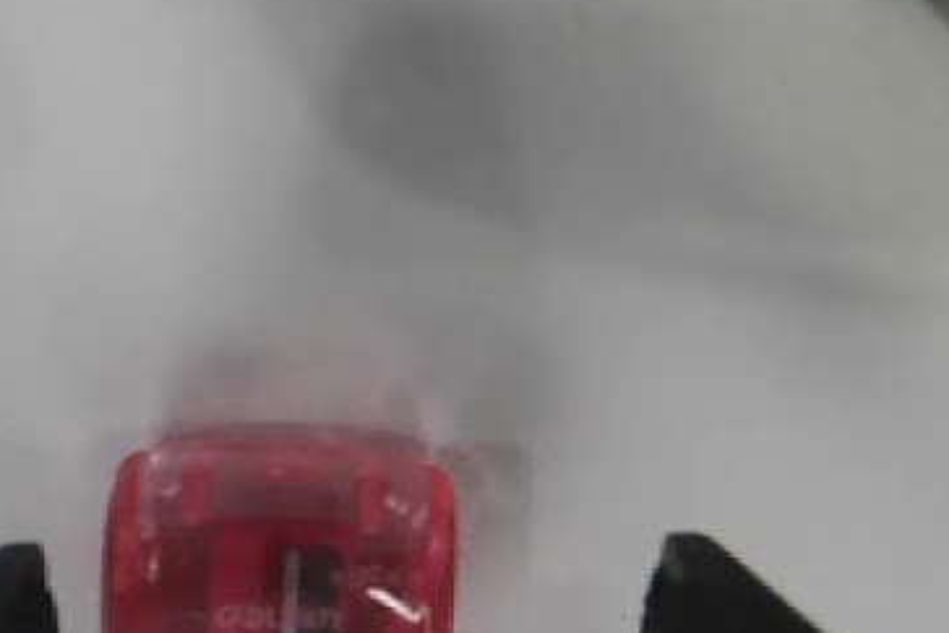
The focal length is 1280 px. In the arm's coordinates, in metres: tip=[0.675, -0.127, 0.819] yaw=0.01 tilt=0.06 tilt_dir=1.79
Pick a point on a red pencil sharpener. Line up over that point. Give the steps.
Red pencil sharpener: at (277, 553)
Spot straight below the gripper: (341, 526)
Offset right in the image ≈ -0.006 m
Offset up in the image ≈ -0.003 m
Image right, in the arm's axes = (cos(yaw), sin(yaw)) = (cos(0.01), sin(0.01)) = (1.000, 0.010)
Image up, in the arm's axes = (-sin(yaw), cos(yaw)) = (-0.010, 1.000)
Move = offset right × image right + offset up × image up = -0.006 × (1.000, 0.010) + (-0.003) × (-0.010, 1.000) = (-0.006, -0.003) m
New position = tip + move = (0.675, -0.127) + (-0.006, -0.003) = (0.669, -0.130) m
Distance to move = √((-0.006)² + (-0.003)²) = 0.007 m
Lined up before the move (within 0.02 m)? 0.007 < 0.02, so yes
